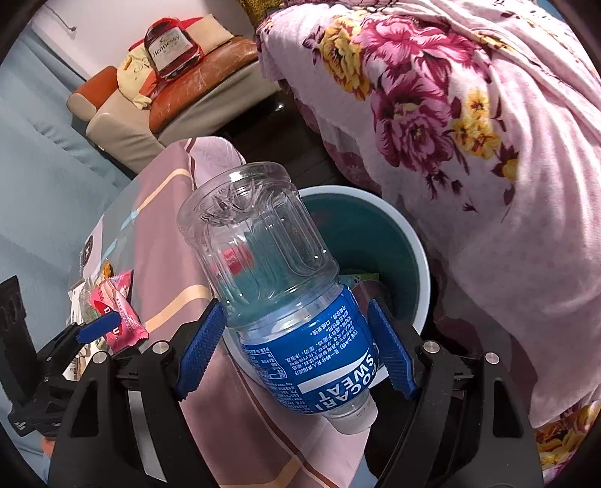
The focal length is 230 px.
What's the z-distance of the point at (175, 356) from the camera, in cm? 6.9 centimeters.
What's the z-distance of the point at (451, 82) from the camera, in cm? 11.8 centimeters.
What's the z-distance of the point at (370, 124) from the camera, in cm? 25.6 centimeters.
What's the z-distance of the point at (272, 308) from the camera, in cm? 9.7 centimeters.
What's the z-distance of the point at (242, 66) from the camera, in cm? 78.2 centimeters.
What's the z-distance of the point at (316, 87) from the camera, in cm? 33.2 centimeters.
